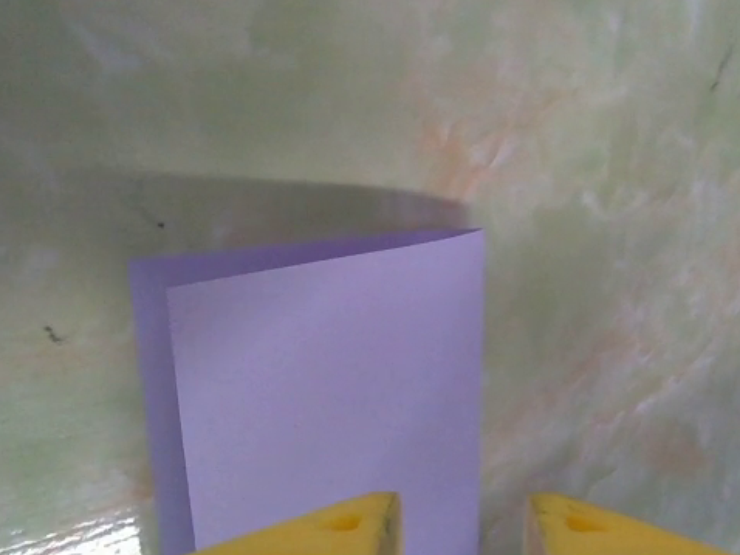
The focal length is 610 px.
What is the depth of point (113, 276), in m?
0.127
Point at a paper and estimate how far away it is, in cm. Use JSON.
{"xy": [311, 371], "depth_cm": 13.9}
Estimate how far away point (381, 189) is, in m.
0.166
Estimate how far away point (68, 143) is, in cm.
11.7
